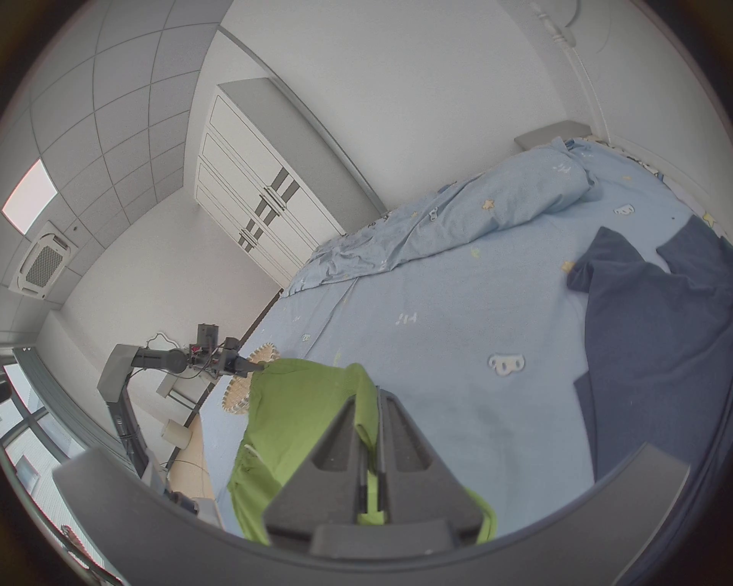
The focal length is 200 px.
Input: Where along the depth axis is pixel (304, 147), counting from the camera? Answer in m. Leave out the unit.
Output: 1.216
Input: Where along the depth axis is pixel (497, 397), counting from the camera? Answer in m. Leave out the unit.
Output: 0.209
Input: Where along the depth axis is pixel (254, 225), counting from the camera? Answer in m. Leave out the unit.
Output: 1.742
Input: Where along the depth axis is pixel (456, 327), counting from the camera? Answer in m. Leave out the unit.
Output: 0.330
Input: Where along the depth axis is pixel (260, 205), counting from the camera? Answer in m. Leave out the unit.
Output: 1.498
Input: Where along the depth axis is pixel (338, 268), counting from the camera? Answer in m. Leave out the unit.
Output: 0.877
